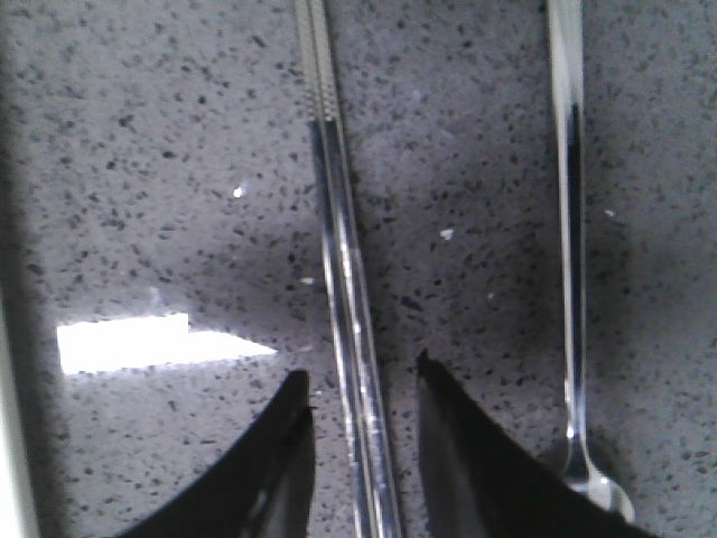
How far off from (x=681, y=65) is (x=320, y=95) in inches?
3.85

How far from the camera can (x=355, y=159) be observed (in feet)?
0.500

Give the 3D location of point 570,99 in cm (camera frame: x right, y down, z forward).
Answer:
(5.8, -4.2, 15.0)

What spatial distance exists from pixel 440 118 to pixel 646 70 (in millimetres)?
57

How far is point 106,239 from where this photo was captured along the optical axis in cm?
15.4

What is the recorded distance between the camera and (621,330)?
161 mm

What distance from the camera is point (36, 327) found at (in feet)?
0.516

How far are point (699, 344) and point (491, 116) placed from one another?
3.56 inches

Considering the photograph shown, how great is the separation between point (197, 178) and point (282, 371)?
60 mm

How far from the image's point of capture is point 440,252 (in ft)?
0.513

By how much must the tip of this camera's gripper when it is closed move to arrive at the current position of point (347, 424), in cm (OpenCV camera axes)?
(-0.5, 1.8, 4.6)

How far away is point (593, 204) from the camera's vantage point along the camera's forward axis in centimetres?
15.5

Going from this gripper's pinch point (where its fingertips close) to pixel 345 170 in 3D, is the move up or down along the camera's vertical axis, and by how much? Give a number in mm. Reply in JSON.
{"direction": "up", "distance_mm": 55}

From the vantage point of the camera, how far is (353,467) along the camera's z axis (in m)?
0.164

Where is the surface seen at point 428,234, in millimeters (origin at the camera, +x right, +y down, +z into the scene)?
(21, -6, 156)

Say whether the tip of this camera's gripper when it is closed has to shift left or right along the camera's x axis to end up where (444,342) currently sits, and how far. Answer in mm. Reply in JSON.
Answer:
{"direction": "right", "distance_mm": 23}

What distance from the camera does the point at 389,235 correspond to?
0.156 meters

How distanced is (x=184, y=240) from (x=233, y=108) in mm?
39

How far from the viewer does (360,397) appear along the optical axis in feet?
0.530

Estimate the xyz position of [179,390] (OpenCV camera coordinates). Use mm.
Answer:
(-51, 39, 161)

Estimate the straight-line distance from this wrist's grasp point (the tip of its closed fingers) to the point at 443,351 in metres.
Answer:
0.050

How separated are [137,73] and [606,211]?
0.134 m
